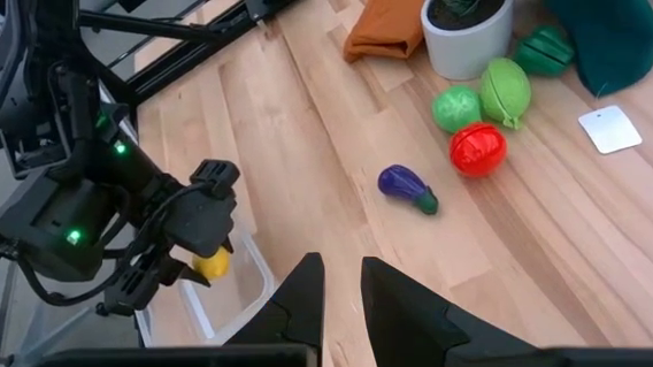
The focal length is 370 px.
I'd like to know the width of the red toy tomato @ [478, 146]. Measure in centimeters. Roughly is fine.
About 5 cm across.
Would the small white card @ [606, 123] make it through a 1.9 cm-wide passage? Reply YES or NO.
NO
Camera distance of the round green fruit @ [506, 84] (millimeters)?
Somewhere near 390 mm.
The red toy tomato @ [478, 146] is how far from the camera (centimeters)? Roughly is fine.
The red toy tomato @ [478, 146] sits about 37 cm away.
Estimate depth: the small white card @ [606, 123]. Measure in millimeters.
It's roughly 370 mm from the lens.
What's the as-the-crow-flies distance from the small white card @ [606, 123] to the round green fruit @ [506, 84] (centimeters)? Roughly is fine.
Roughly 10 cm in a straight line.
